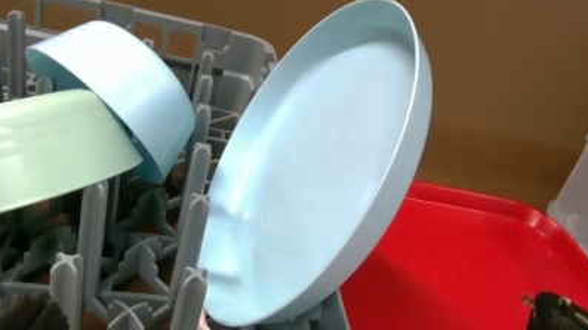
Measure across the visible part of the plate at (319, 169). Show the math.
Actual size ≈ 17.1 cm
Opposite edges: (227, 324), (406, 11)
Apparent size = √((406 - 227)² + (324 - 11)²) = 361 px
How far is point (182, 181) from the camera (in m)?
0.371
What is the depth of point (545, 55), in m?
0.669
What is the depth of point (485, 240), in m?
0.460
